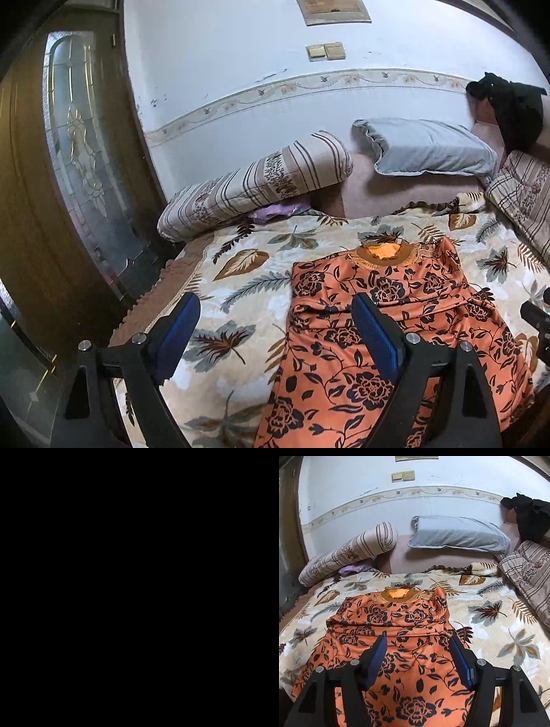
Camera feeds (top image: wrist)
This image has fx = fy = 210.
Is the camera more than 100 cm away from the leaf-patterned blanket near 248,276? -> No
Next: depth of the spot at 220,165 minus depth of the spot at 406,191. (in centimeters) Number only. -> 41.8
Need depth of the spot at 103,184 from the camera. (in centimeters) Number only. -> 72.1
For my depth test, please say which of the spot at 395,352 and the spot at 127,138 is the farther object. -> spot at 127,138
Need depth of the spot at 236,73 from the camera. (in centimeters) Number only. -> 79.0
